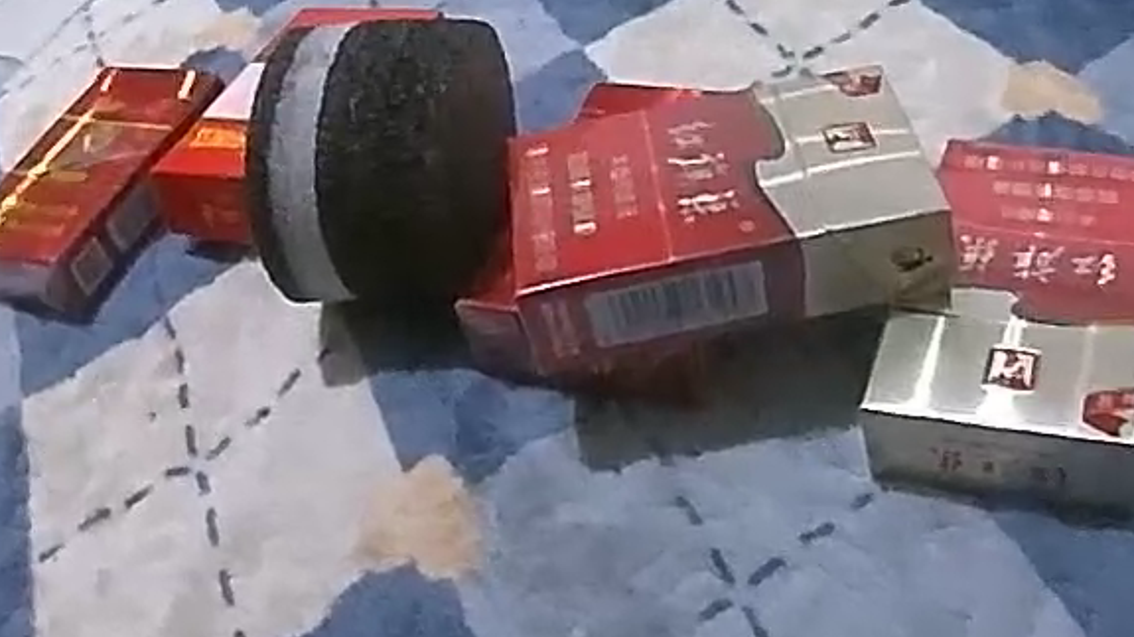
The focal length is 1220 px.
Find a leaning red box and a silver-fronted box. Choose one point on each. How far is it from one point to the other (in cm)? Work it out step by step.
Leaning red box: pixel (714, 235), depth ≈ 23.5 cm
Silver-fronted box: pixel (1034, 334), depth ≈ 23.8 cm
Gap across the image ≈ 6.7 cm
Depth gap = 23.8 - 23.5 = 0.3 cm
Distance = sqrt(gap across the image^2 + depth gap^2) = sqrt(6.7^2 + 0.3^2) = 6.7 cm
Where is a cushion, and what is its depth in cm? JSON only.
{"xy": [389, 186], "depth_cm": 25.2}
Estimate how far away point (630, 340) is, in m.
0.244
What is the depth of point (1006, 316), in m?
0.243
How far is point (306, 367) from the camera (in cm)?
29.4
